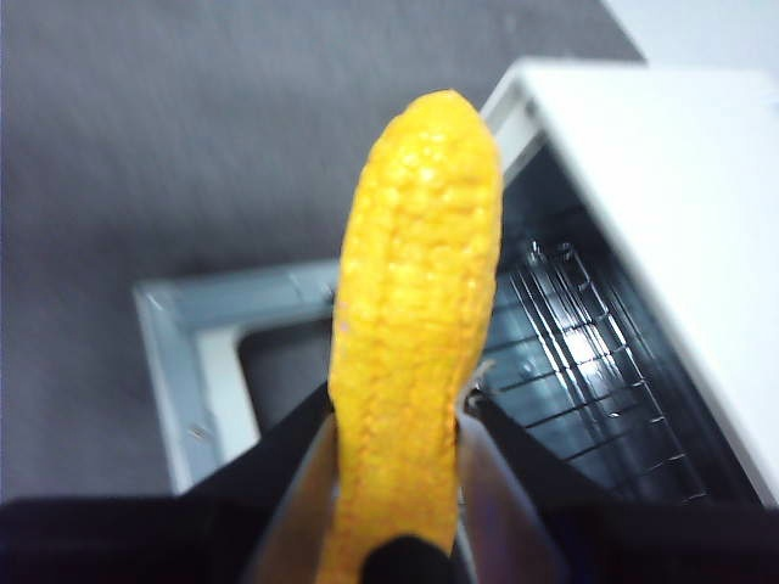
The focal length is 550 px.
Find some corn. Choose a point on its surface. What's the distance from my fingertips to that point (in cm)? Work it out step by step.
Where the fingertips would meet: at (398, 396), depth ≈ 13.4 cm
Corn: at (422, 230), depth ≈ 10.2 cm
Forward = object depth - fingertip depth = 10.2 - 13.4 = -3.2 cm
Right of the fingertips ≈ 0.5 cm
Down from the fingertips ≈ -3.7 cm
Straight-line distance = √(forward² + right² + down²) = √((-3.2)² + 0.5² + (-3.7)²) = 4.9 cm
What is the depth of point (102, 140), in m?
0.360
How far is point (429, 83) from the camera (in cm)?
52.3
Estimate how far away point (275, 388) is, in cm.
33.0
